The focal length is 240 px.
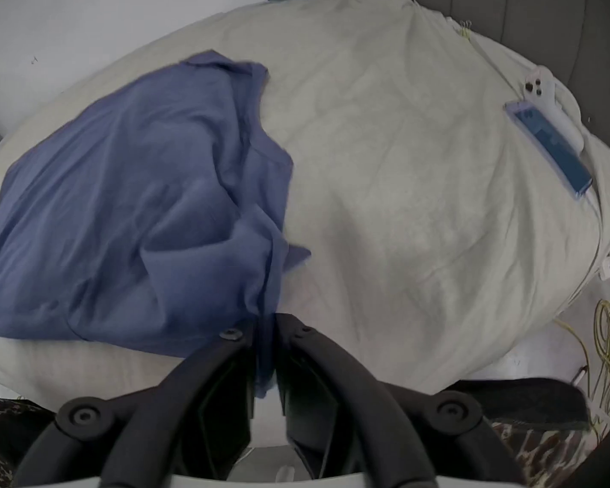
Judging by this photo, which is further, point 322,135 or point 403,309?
point 322,135

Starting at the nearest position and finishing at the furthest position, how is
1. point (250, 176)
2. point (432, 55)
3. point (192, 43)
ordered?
point (250, 176) < point (432, 55) < point (192, 43)

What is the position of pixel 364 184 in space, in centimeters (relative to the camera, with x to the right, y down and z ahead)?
(4.9, -4.7, 19.0)

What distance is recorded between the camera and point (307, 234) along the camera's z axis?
0.18 metres

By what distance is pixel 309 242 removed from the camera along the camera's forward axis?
17.7 cm

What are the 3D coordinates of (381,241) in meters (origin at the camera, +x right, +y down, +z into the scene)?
(0.056, -0.001, 0.173)

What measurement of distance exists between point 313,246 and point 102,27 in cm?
129.4

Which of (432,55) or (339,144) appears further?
(432,55)

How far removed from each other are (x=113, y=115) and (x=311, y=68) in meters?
0.31

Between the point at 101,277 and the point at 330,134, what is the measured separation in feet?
0.84

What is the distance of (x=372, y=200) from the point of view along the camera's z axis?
0.18m

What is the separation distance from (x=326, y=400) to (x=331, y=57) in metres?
0.38

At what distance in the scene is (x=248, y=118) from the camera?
233 mm

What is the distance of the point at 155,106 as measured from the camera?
248 millimetres

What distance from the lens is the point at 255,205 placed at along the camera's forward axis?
0.19 metres

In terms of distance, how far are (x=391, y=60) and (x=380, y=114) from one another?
0.433ft

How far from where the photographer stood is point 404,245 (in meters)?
0.17

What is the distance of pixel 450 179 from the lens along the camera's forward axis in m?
0.18

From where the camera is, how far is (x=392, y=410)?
52 millimetres

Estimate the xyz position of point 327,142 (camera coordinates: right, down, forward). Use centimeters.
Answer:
(2.3, -9.3, 21.2)

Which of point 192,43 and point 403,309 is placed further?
point 192,43

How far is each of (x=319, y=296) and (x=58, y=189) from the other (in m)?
0.37

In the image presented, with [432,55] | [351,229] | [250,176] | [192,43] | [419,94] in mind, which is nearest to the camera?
[351,229]
